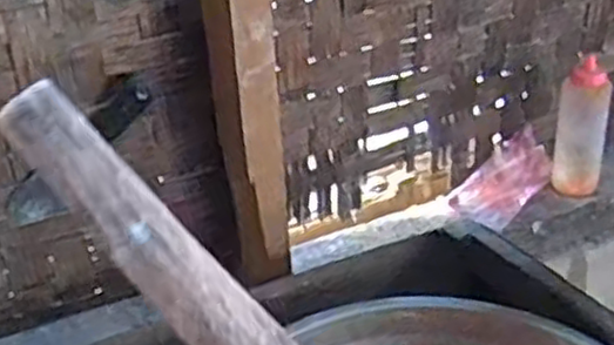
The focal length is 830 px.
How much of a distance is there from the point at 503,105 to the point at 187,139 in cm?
45.2

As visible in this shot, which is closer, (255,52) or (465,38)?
(255,52)

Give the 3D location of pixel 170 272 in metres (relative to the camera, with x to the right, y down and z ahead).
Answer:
(-0.037, 0.028, 0.230)

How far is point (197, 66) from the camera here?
868mm

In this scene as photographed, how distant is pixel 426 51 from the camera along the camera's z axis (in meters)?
1.022

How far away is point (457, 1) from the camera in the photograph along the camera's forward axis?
100.7 centimetres

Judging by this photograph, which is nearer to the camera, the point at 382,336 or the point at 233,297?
the point at 233,297

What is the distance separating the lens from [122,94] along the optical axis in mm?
845

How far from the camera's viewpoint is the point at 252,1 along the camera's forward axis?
76.0cm

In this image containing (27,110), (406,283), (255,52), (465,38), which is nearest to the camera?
(27,110)

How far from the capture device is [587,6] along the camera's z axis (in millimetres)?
1098

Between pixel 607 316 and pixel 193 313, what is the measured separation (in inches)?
24.90

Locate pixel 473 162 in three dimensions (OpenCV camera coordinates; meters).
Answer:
(0.229, -0.014, 1.140)

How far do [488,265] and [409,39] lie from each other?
0.301m

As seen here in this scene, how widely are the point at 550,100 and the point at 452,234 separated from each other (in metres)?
0.333

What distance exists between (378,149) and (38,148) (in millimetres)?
848

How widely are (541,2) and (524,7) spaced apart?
0.089 ft

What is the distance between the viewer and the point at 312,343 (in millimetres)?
845

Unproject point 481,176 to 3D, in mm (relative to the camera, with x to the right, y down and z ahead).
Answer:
(239, 6, 1134)

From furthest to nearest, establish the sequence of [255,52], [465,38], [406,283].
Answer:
[465,38] > [406,283] > [255,52]

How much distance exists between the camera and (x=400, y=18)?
0.983 m

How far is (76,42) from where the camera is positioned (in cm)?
79.8

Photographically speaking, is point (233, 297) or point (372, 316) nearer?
point (233, 297)
